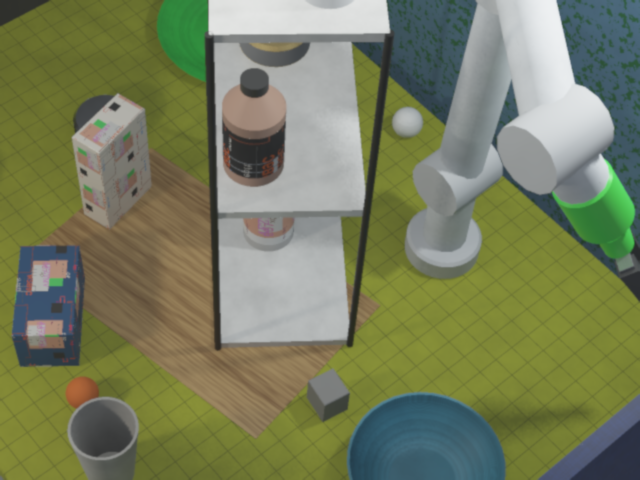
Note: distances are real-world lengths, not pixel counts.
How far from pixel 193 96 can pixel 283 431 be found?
546mm

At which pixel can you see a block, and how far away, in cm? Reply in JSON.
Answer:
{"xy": [328, 395], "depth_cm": 159.9}

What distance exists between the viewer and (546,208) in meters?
1.882

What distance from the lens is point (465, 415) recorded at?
159.9cm

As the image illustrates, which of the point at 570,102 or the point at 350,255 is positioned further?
the point at 350,255

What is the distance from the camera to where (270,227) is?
5.605 feet

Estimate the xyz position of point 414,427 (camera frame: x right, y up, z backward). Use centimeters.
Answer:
(11.4, -22.6, -161.4)

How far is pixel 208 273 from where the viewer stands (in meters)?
1.742

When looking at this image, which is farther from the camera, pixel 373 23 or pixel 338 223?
pixel 338 223

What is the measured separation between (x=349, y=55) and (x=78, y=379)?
503mm

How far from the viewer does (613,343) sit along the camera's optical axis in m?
1.711

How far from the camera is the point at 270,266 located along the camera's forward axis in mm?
1739

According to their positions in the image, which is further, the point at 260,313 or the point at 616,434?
the point at 260,313

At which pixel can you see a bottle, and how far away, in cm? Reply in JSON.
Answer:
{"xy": [253, 130], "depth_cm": 138.9}

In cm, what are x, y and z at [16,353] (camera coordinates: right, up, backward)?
(-36.7, -13.7, -162.2)

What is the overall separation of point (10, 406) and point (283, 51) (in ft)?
1.768

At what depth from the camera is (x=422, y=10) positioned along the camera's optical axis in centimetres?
186.4

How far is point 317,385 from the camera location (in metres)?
1.606

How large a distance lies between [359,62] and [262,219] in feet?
1.259
